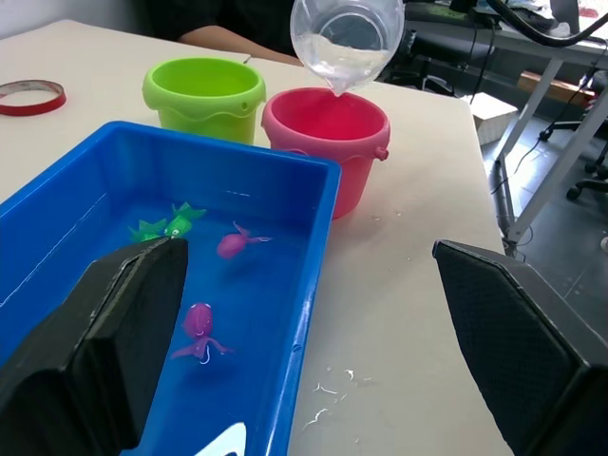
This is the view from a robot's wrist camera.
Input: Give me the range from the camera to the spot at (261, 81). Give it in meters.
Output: around 0.36 meters
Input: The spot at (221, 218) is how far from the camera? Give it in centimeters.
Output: around 32 centimeters
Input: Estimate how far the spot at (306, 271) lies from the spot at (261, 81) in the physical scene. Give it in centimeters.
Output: around 23 centimeters
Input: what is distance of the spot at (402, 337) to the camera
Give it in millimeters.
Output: around 269 millimeters
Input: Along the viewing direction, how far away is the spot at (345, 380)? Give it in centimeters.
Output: around 24 centimeters
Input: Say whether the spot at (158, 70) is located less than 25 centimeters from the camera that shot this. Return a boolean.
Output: false
